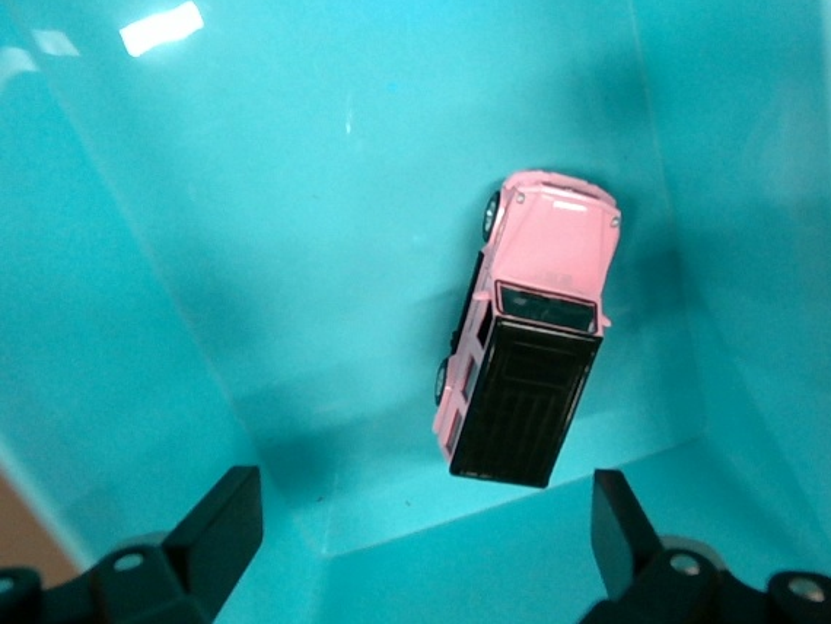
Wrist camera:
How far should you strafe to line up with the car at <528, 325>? 3.1 cm right.
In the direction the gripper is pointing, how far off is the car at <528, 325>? 3.2 cm.
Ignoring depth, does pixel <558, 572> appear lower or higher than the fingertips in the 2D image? Lower.
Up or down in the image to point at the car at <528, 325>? Up.
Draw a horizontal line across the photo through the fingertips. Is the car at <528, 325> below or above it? Above.
